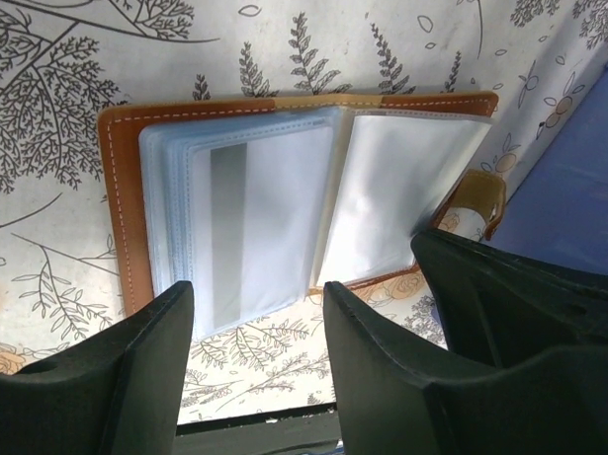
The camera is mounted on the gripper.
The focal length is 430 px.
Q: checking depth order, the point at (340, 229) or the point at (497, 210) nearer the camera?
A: the point at (340, 229)
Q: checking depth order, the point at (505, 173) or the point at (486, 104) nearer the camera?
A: the point at (486, 104)
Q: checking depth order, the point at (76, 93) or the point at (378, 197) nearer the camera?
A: the point at (76, 93)
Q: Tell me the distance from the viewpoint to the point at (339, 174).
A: 7 inches
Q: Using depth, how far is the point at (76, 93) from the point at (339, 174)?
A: 4 inches
